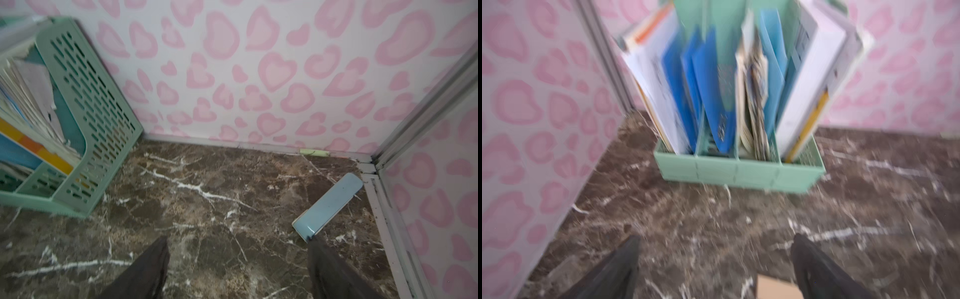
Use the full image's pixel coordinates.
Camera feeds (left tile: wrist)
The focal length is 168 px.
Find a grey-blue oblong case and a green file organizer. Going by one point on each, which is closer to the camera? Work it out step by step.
Grey-blue oblong case: pixel (328, 204), depth ≈ 30.5 cm
Green file organizer: pixel (85, 104), depth ≈ 34.6 cm
Depths: 30.5 < 34.6
Closer to the camera: grey-blue oblong case
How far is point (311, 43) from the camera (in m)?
0.287
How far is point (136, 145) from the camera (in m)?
0.484
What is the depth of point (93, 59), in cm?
35.3
